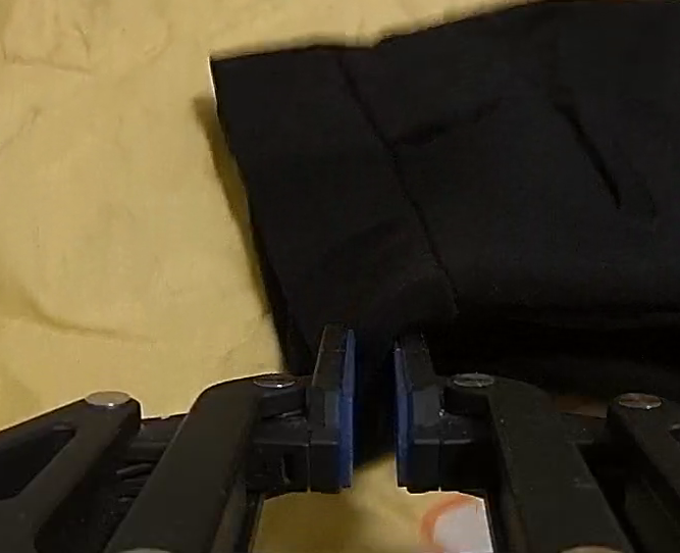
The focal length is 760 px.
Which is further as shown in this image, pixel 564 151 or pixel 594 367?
pixel 564 151

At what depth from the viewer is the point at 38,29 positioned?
0.990 feet

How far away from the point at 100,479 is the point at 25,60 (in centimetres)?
24.9

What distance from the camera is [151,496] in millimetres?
76

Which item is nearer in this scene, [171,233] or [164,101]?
[171,233]

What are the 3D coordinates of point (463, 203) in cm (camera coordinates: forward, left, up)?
(19.7, -3.2, 1.9)

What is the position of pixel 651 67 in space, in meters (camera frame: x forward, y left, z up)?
(0.256, -0.115, 0.074)

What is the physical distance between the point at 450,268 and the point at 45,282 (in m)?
0.116

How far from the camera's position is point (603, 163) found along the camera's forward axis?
0.697 feet

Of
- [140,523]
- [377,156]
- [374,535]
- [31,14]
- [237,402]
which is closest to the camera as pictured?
[140,523]

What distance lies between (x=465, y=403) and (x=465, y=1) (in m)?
0.267

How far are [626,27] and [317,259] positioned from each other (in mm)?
172

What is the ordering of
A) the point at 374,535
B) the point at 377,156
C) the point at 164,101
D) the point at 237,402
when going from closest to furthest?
the point at 237,402 < the point at 374,535 < the point at 377,156 < the point at 164,101

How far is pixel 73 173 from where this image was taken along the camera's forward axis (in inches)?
9.47

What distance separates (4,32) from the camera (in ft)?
0.981

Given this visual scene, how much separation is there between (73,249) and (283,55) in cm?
9.6

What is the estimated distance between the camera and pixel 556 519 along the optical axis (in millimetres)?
70

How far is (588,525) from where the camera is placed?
6.9 centimetres

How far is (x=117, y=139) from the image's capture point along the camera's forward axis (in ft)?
0.831

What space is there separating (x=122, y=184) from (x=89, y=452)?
0.540 feet

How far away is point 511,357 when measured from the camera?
180mm

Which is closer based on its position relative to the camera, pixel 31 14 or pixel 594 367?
pixel 594 367

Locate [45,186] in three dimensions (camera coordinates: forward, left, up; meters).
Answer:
(0.236, 0.097, 0.027)
